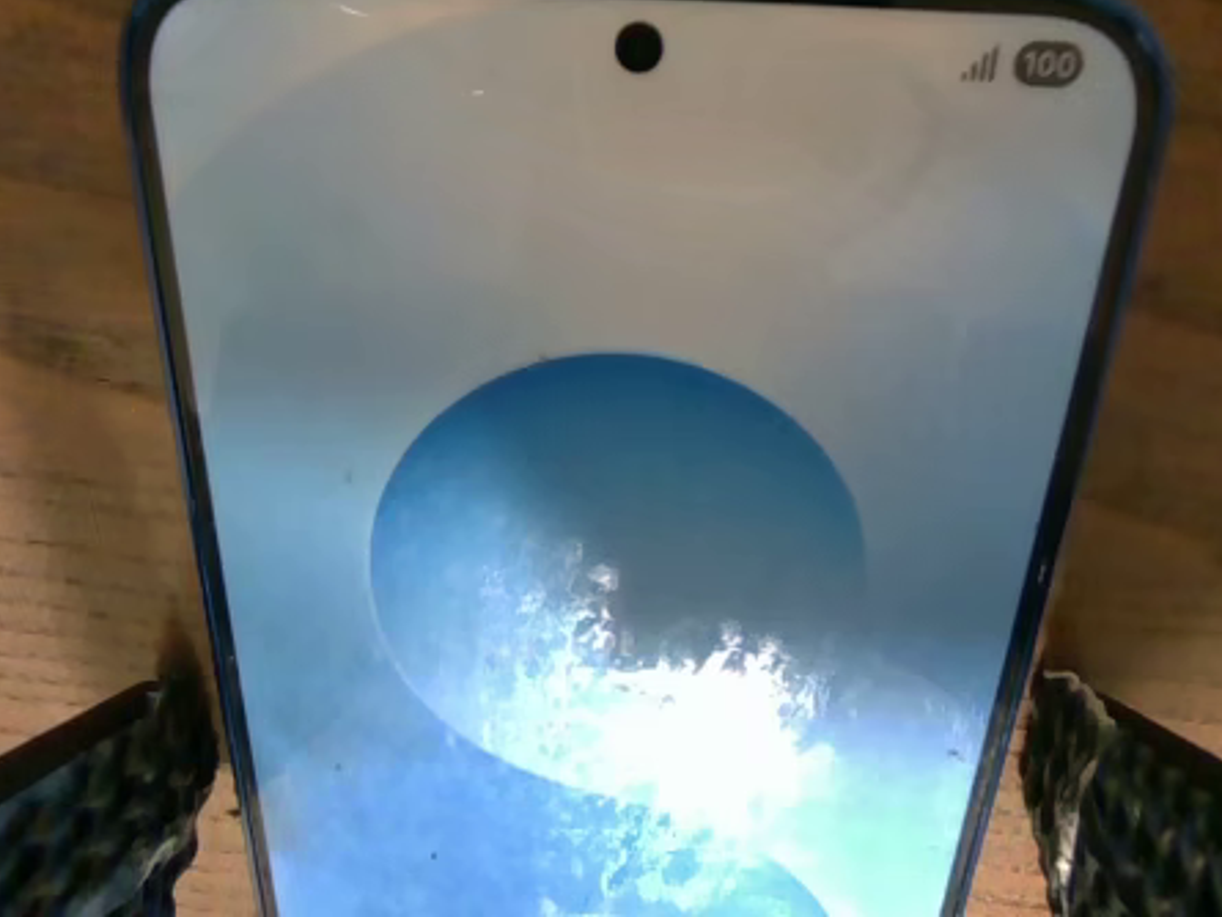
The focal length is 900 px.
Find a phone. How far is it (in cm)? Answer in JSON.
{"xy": [643, 242], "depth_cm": 6.8}
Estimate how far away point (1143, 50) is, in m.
0.07
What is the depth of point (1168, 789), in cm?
7.7
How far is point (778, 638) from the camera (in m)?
0.08
